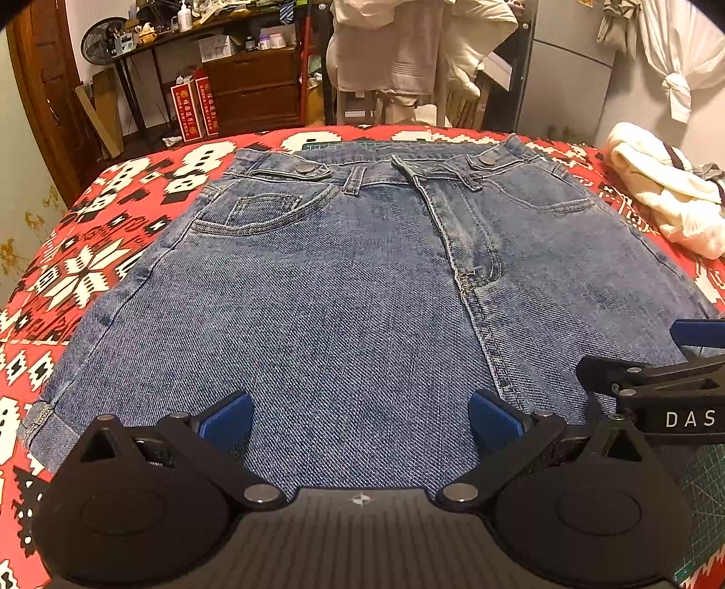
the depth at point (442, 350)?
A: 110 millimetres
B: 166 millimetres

B

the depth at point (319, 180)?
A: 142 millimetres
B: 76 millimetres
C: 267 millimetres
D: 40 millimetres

C

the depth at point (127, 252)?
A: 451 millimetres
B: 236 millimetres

B

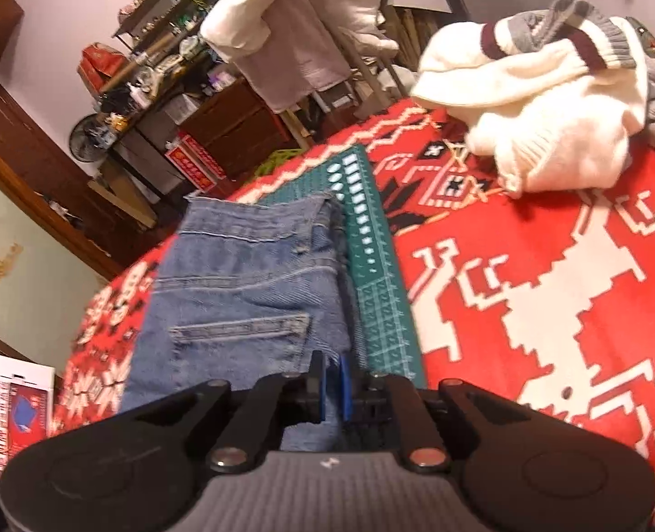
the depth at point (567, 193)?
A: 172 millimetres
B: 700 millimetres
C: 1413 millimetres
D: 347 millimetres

A

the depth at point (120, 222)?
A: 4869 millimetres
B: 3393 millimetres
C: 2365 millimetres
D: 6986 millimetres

C

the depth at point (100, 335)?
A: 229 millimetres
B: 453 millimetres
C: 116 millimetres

B

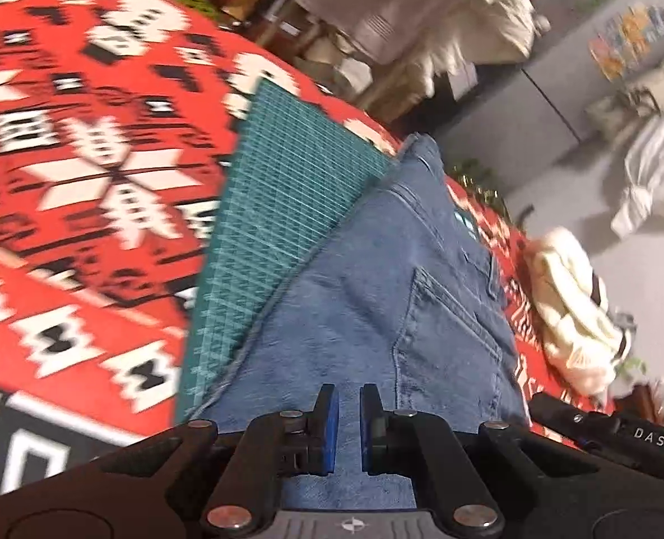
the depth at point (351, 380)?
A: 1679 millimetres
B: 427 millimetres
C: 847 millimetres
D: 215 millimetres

D

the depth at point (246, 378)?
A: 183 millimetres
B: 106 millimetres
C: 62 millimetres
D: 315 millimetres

A

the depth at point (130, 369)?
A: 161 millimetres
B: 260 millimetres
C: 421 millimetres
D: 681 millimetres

A

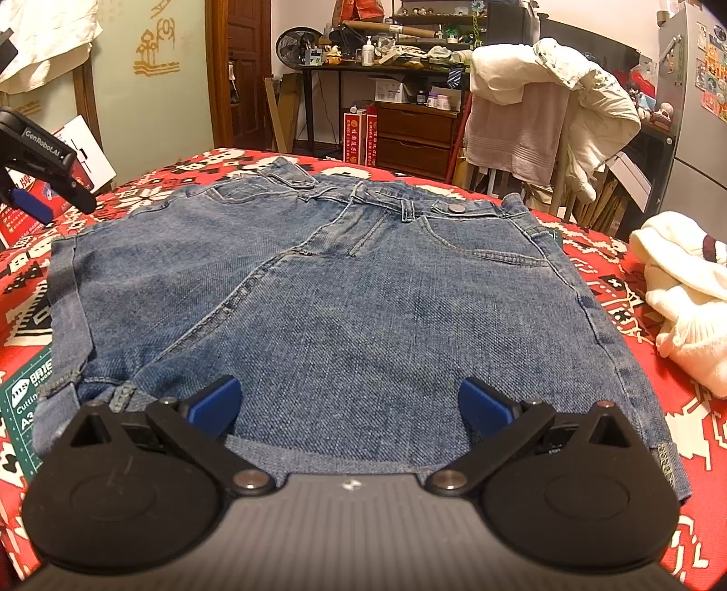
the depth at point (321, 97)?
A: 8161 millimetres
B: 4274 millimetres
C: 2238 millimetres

C

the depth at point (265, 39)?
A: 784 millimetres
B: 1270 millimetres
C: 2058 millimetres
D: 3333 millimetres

C

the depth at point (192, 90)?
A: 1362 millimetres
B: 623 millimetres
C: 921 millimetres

A

